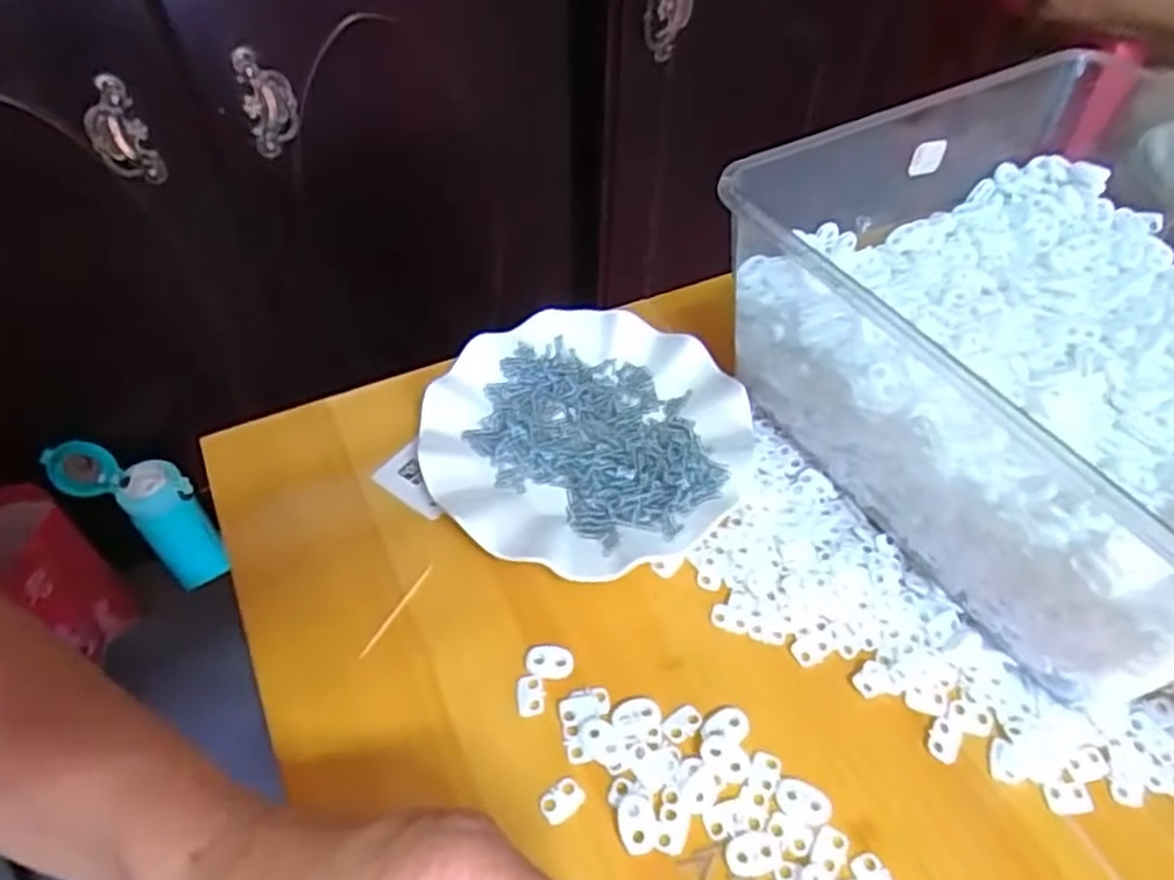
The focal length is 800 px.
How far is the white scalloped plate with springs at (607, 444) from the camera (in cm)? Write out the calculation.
Endpoints: (416, 444), (755, 444)
True size ≈ 19.4 cm
Size in pixels = 755 - 416 = 339 px
Distance = focal length × true size / size in pixels = 800 × 19.4 / 339 = 45.8 cm
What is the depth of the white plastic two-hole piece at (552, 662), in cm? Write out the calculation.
Endpoints: (524, 662), (574, 662)
True size ≈ 2.4 cm
Size in pixels = 574 - 524 = 50 px
Distance = focal length × true size / size in pixels = 800 × 2.4 / 50 = 38.4 cm
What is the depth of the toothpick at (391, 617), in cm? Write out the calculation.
Endpoints: (432, 566), (359, 658)
True size ≈ 5.9 cm
Size in pixels = √((432 - 359)² + (658 - 566)²) = 117 px
Distance = focal length × true size / size in pixels = 800 × 5.9 / 117 = 40.3 cm
